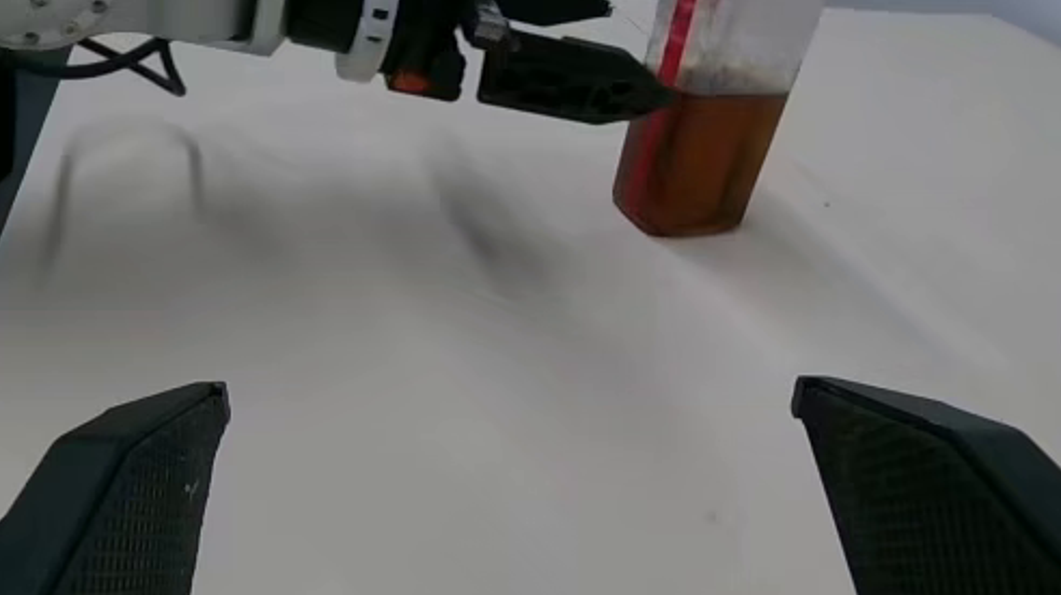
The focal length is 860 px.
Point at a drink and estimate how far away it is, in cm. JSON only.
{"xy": [691, 156], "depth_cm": 36.6}
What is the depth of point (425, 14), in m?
0.309
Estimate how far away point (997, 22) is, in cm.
77.9
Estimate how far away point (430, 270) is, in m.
0.340
